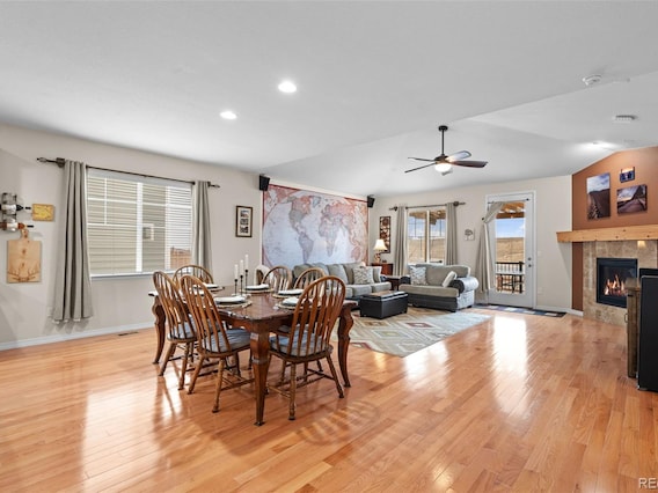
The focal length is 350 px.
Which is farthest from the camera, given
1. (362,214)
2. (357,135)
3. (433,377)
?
(362,214)

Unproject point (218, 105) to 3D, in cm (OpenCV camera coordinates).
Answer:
(-110, -141, 355)

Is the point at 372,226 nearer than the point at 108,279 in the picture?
No

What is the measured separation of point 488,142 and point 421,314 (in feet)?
10.7

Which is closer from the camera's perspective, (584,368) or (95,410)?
(95,410)

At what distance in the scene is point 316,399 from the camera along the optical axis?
9.31 ft

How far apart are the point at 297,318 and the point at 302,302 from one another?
0.13 metres

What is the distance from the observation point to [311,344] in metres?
2.75

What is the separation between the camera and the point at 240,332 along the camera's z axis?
3.11m

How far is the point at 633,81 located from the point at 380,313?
4.33 m

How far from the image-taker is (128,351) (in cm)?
415

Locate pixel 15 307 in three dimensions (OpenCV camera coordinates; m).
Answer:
(-3.72, 0.72, 4.32)

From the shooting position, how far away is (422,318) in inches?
235

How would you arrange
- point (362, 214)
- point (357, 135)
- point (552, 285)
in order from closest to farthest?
point (357, 135)
point (552, 285)
point (362, 214)

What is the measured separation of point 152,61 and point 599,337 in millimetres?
6071

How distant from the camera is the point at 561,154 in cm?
582

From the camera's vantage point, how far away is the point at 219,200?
6138mm

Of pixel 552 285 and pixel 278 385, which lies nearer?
pixel 278 385

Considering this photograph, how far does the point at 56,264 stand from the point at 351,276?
512 centimetres

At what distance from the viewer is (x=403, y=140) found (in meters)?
6.33

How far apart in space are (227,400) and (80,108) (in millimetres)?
3262

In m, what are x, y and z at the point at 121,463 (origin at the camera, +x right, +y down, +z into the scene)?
(-1.16, 1.22, 2.01)

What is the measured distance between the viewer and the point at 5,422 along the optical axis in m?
2.50
